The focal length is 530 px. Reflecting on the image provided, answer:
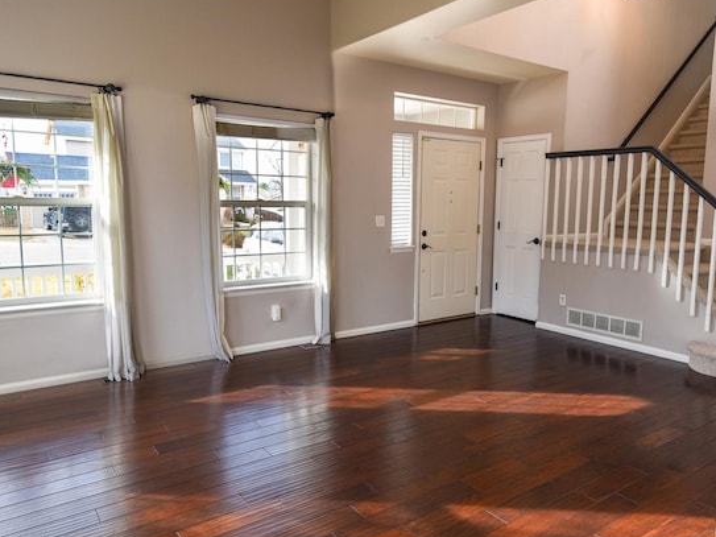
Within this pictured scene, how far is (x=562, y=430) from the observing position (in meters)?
3.15

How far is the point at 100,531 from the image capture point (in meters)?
2.25

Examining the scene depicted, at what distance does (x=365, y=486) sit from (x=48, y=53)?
3.49 metres

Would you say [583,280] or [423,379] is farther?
[583,280]

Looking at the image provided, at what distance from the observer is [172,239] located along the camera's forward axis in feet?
14.0

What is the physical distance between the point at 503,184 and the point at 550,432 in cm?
362

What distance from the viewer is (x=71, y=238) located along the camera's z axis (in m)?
3.98

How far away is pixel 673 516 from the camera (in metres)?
2.30

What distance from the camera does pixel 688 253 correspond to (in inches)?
189

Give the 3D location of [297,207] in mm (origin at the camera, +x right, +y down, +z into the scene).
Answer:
(-565, -571, 4978)

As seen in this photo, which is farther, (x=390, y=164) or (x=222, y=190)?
(x=390, y=164)

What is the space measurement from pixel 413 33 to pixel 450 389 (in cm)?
282

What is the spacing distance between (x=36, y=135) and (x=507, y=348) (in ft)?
13.6

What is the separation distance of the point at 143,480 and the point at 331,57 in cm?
382

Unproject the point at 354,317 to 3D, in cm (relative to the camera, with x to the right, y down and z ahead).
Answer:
(-4, 49, 535)

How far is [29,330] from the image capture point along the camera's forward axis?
3.80 metres

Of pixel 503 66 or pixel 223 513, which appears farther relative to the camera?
pixel 503 66

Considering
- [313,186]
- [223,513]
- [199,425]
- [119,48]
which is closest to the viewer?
[223,513]

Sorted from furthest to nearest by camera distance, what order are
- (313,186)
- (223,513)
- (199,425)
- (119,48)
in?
(313,186) → (119,48) → (199,425) → (223,513)

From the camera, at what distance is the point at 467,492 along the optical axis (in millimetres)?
2494

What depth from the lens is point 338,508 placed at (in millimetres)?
2384

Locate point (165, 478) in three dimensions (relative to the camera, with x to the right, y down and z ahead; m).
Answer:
(-0.95, 1.03, 2.66)

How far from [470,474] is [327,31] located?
3.97 metres
